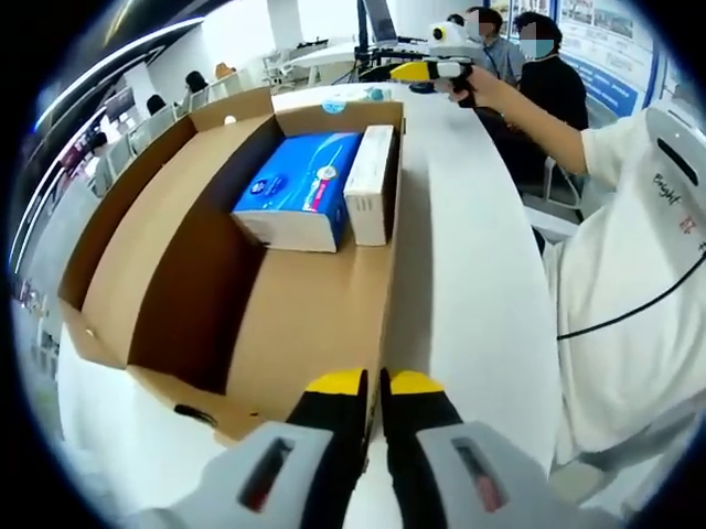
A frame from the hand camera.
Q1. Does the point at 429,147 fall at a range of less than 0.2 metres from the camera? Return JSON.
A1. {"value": false}

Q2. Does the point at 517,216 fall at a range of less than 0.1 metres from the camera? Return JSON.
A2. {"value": false}

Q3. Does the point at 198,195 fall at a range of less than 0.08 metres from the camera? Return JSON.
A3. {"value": false}

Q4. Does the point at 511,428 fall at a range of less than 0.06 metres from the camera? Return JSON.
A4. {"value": false}

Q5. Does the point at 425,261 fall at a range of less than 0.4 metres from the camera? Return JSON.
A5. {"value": true}

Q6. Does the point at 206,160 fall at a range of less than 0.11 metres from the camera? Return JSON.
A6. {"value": false}

